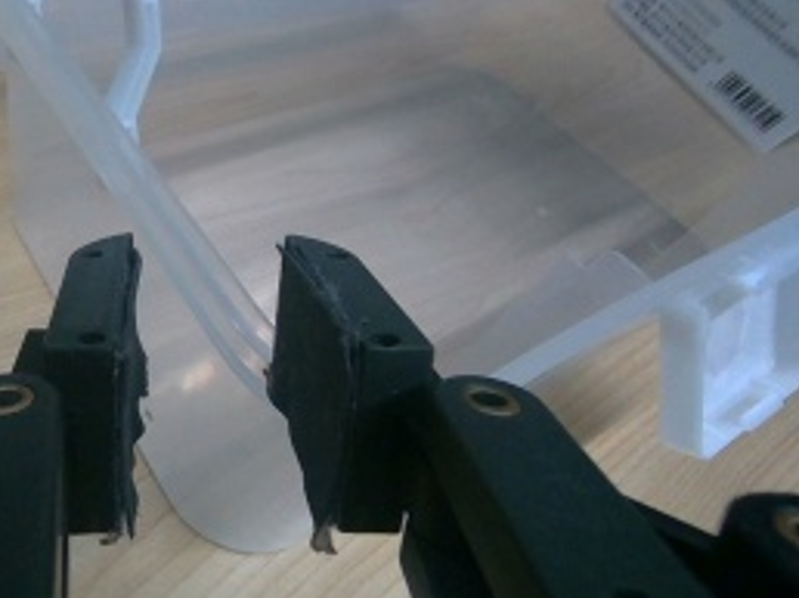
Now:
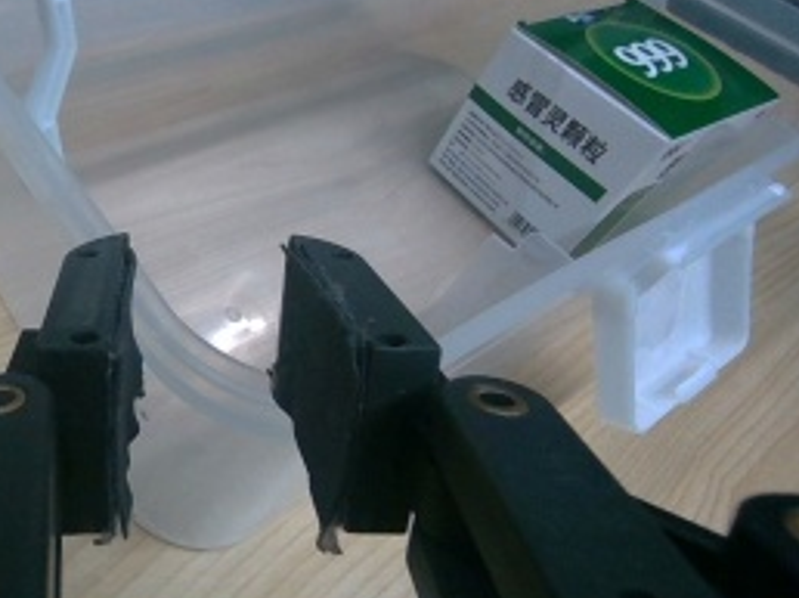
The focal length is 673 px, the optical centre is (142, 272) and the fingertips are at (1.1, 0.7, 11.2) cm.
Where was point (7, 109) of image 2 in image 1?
[86, 103]
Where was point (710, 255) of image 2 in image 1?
[777, 287]
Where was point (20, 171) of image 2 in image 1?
[94, 164]
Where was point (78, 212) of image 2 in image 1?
[159, 205]
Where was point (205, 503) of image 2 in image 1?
[256, 506]
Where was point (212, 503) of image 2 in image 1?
[262, 506]
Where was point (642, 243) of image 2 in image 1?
[717, 267]
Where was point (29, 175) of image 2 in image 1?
[105, 168]
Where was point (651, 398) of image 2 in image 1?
[715, 424]
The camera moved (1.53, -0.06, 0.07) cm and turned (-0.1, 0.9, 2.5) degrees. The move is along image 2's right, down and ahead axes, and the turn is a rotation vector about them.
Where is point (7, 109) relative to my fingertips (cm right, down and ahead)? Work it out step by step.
In image 1: (86, 103)
Lens distortion: small
Without the rotation = (86, 103) rotated by (0.1, -0.9, -2.5) degrees = (68, 104)
Disparity in x = 68 - 7 = 61 px
Pixels from centre = 68 - 142 = -74 px
Depth = (focal length × move right - pixels from centre × move ahead) / disparity = (673 × 1.53 - (-74) × 0.07) / 61 = (1029.69 - (-5.18)) / 61 = 1034.87 / 61 = 17.0 cm
Right of the camera = (x - centre x) × depth / focal length = (7 - 142) × 17.0 / 673 = -3.4 cm
Down from the camera = (y - centre y) × depth / focal length = (109 - 272) × 17.0 / 673 = -4.1 cm
From the fingertips = (right, down, depth) - fingertips = (-3.4, -4.1, 17.0) - (1.1, 0.7, 11.2) = (-4.5, -4.8, 5.8) cm
If I closed now, would that point be between the fingertips? no
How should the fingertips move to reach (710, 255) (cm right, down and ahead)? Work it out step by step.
In image 1: (777, 287)
Lens distortion: small
Without the rotation = (777, 287) rotated by (0.1, -0.9, -2.5) degrees = (757, 259)
Disparity in x = 757 - 710 = 47 px
Pixels from centre = 757 - 142 = 615 px
Depth = (focal length × move right - pixels from centre × move ahead) / disparity = (673 × 1.53 - 615 × 0.07) / 47 = (1029.69 - 43.05) / 47 = 986.64 / 47 = 21.0 cm
Right of the camera ≈ 17.9 cm
Down from the camera ≈ -0.5 cm
From the fingertips = (right, down, depth) - fingertips = (17.9, -0.5, 21.0) - (1.1, 0.7, 11.2) = (16.8, -1.2, 9.8) cm
If I closed now, would that point be between the fingertips? no
